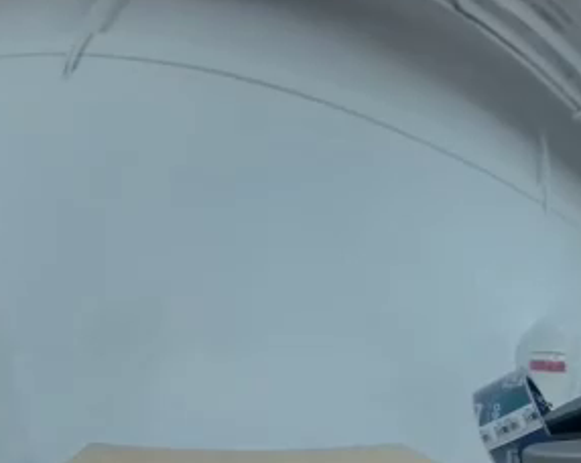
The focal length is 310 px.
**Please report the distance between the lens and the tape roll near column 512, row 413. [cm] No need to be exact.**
15 cm.

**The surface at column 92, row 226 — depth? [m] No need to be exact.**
1.01 m.

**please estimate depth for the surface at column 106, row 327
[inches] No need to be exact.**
36 in.

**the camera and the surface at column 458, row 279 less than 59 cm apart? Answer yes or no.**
No.

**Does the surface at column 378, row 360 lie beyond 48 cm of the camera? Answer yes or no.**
Yes.

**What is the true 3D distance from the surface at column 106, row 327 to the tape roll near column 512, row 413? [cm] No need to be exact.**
107 cm.

